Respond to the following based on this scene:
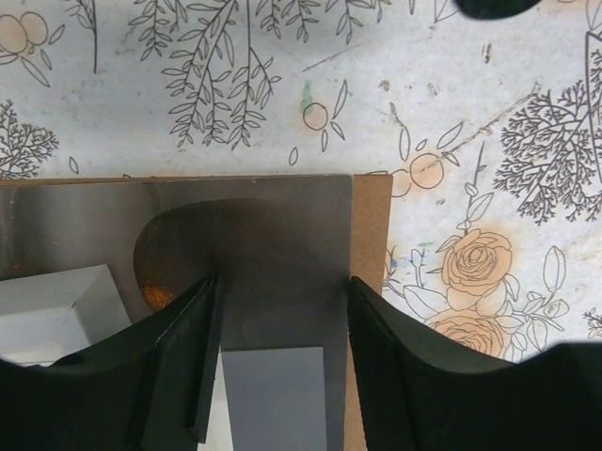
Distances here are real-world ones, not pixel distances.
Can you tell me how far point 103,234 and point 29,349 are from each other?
0.043 metres

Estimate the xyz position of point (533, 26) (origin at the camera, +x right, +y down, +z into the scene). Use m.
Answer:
(0.068, -0.059, 0.121)

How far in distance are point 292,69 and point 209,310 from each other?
77mm

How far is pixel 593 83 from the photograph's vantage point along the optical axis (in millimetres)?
128

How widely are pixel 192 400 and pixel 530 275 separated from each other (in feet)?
0.428

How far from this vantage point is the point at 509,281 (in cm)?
15.7

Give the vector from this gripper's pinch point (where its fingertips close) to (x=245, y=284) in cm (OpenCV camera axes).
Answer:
(-1.4, 0.2, 0.2)

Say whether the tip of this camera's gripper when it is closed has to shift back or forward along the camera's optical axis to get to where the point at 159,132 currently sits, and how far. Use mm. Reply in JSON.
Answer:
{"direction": "back", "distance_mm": 20}

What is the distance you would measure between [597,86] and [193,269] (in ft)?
0.481

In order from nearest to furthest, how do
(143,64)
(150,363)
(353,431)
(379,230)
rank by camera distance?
(150,363) < (143,64) < (379,230) < (353,431)

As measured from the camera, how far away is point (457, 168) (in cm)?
13.8

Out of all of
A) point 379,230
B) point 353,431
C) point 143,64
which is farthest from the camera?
point 353,431

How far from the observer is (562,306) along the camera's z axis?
162 millimetres

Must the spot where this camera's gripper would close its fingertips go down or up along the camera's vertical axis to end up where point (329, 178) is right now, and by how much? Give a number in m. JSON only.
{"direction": "up", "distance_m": 0.036}

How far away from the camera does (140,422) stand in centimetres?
6.6

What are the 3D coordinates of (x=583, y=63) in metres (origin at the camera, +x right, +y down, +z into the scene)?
(0.086, -0.050, 0.126)

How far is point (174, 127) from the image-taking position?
129mm

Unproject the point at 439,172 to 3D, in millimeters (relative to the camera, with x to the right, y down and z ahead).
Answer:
(47, -18, 138)

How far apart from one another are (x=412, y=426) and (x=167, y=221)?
4.13 inches

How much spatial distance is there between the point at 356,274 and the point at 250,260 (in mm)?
39

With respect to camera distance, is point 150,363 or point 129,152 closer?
point 150,363

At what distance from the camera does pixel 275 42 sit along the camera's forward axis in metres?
0.120

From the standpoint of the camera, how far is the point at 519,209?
145mm

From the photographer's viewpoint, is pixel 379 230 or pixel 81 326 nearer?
pixel 81 326

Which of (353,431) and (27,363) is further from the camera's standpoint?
(353,431)

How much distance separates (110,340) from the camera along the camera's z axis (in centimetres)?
8.4

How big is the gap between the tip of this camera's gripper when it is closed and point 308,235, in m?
0.020
